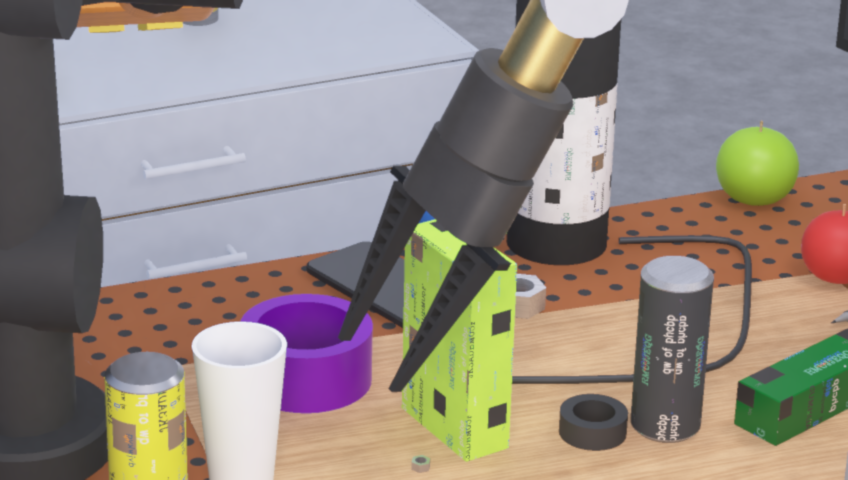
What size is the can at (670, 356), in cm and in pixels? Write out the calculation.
True span ≈ 14.1 cm
Edge pixels: (665, 442), (678, 256)
Apparent span = sqrt((678 - 665)^2 + (442 - 256)^2) = 186 px
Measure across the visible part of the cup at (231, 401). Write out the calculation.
True span ≈ 5.7 cm
Edge pixels: (199, 401), (280, 401)
Apparent span = 280 - 199 = 81 px
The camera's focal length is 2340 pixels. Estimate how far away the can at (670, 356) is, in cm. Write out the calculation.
Depth = focal length * true span / apparent span = 2340 * 14.1 / 186 = 177.4 cm
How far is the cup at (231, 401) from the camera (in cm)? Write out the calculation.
Depth = focal length * true span / apparent span = 2340 * 5.7 / 81 = 164.7 cm
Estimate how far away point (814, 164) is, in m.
4.11
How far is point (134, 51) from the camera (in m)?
2.80
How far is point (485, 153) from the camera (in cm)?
147.0
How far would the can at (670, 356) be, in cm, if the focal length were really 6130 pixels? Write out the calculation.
Depth = focal length * true span / apparent span = 6130 * 14.1 / 186 = 464.7 cm
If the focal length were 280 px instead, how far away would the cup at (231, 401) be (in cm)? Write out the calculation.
Depth = focal length * true span / apparent span = 280 * 5.7 / 81 = 19.7 cm
